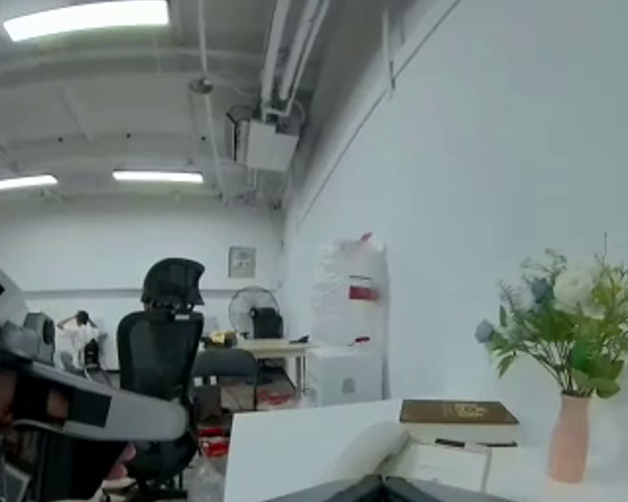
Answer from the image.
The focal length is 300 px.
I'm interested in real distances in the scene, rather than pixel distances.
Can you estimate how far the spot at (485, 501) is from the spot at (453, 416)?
Just about 49.1 centimeters.
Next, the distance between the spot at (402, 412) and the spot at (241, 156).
That's roughly 374.6 centimeters.
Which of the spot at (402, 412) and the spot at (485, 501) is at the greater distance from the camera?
The spot at (402, 412) lies farther out.
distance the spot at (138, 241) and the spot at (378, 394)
My estimate is 510.2 centimeters.
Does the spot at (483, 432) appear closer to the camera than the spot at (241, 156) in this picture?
Yes
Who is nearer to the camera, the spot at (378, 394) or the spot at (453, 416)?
Looks like the spot at (453, 416).
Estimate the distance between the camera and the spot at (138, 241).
Looks like 499.2 centimeters.
